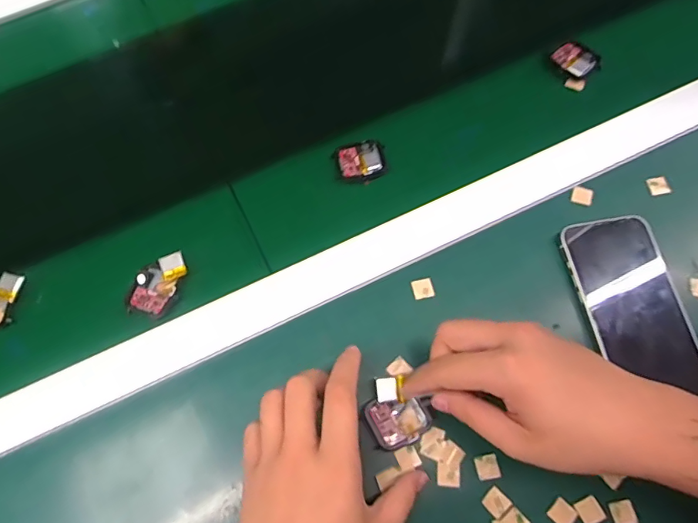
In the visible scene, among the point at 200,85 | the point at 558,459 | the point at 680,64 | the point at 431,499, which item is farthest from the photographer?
the point at 200,85

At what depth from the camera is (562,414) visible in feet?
0.870

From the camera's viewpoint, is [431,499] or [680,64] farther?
[680,64]

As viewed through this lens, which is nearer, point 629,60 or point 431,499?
point 431,499

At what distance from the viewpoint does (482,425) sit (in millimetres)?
296

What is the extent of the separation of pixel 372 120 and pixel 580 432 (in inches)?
35.28

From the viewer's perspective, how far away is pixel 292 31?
0.997 m

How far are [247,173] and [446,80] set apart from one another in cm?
47.7

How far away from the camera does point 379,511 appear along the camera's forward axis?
30.2cm

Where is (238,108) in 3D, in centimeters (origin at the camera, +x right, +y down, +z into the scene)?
(-25.2, -34.7, 104.9)

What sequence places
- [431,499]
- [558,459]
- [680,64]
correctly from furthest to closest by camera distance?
1. [680,64]
2. [431,499]
3. [558,459]

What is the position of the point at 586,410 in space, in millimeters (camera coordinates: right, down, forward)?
(128, 81, 265)

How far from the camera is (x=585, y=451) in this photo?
269mm

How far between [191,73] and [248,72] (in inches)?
4.90

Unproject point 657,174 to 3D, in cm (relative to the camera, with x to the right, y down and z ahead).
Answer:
(26.4, -7.5, 42.4)

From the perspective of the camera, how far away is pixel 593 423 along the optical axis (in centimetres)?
26.6

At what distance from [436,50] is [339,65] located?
20.5cm

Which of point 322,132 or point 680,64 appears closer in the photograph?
point 680,64

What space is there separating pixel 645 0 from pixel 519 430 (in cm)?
61.7

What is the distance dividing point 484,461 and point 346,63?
2.893 ft

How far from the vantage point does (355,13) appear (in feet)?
3.122

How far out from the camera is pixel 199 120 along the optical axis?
1.032 m

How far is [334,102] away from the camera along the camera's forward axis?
1056mm
